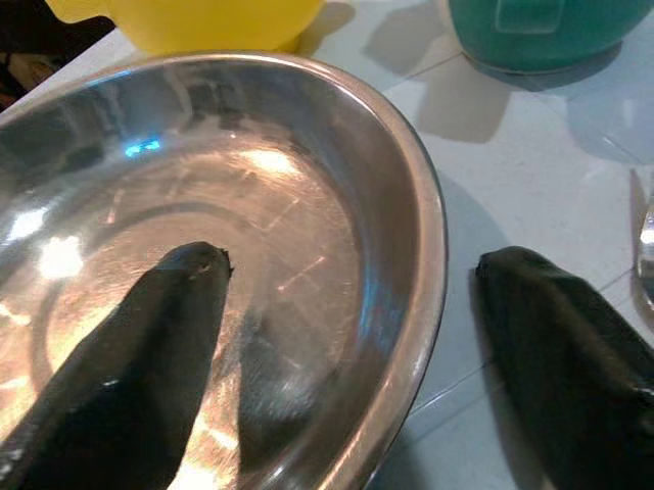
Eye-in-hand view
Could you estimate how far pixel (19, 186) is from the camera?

16 cm.

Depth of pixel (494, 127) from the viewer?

14 cm.

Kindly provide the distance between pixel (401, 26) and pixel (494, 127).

9 cm.

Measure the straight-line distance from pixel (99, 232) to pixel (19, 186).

4 cm.

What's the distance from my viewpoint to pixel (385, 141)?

10 cm.

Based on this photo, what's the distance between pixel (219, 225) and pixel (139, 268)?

3 cm.

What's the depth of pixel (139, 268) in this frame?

14 cm.

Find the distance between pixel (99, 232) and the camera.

15 cm.

